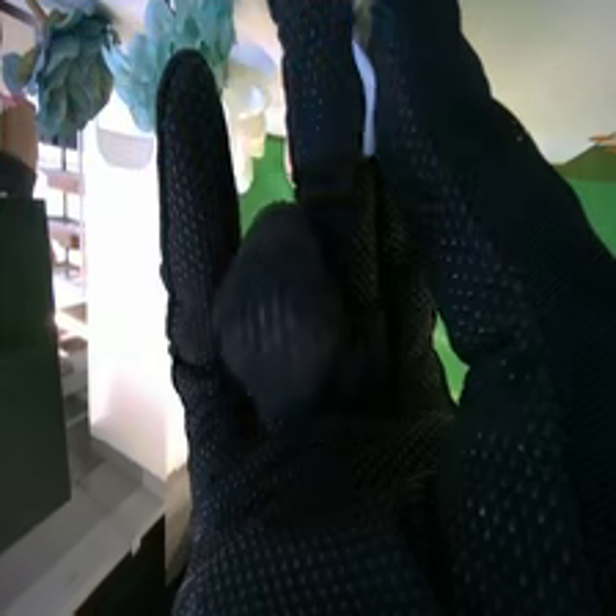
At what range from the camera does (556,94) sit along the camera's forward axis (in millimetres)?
165

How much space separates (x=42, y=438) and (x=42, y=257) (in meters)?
0.206

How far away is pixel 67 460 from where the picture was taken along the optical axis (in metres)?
0.665

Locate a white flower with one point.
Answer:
[248, 103]

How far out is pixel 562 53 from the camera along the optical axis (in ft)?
0.448

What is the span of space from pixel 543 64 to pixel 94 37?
8.26 inches

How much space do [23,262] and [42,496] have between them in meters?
0.271

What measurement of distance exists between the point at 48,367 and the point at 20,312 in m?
0.078

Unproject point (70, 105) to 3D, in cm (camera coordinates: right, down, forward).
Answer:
(-11.2, -5.2, 14.3)

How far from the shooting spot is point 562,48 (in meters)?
0.133

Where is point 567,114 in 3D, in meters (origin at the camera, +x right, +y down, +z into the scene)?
(0.151, -0.063, 0.181)

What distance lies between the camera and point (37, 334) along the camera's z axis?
600mm

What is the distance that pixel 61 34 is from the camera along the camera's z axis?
136mm

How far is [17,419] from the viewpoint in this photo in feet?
1.918

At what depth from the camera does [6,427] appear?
572 mm
